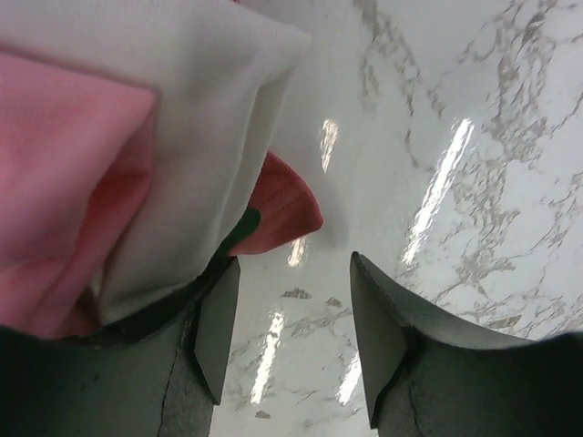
Of point 465,130 and point 564,293, which is a longer way from the camera? Answer in a sentence. -> Point 564,293 is further away.
How far is point 450,167 away from point 465,130, in centimetres? Tell me briefly. -> 1.6 centimeters or so.
Point 289,349: how much farther than point 559,45, in centimetres? Answer in a sentence. -> That's about 5.3 centimeters.
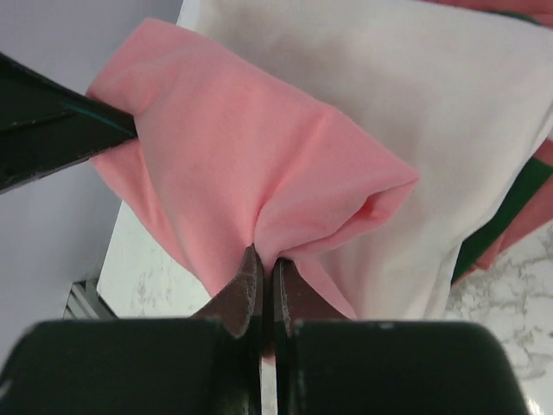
Of point 473,306 and point 340,170, which is a longer way from the camera? Answer in a sentence. -> Point 473,306 is further away.
How far is point 442,178 away from point 224,58, in centimetres? Tell me briefly. -> 13.4 centimeters or so.
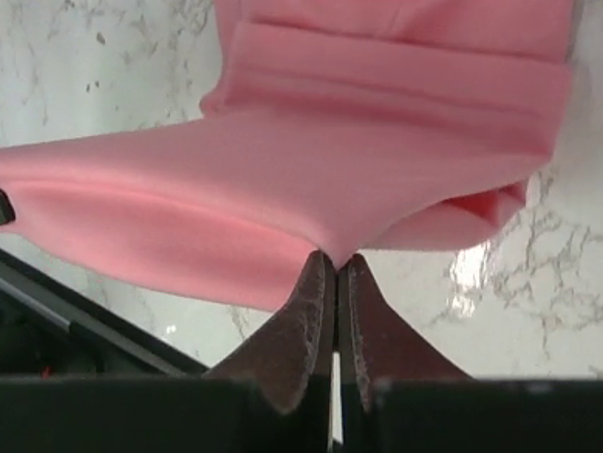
Of point 22,95 and point 54,200, which is a longer way from the camera? Answer in a sentence. -> Point 22,95 is further away.
How far is point 105,209 away from point 551,54, in centimetres? Tell me briefly. -> 19.0 centimeters or so.
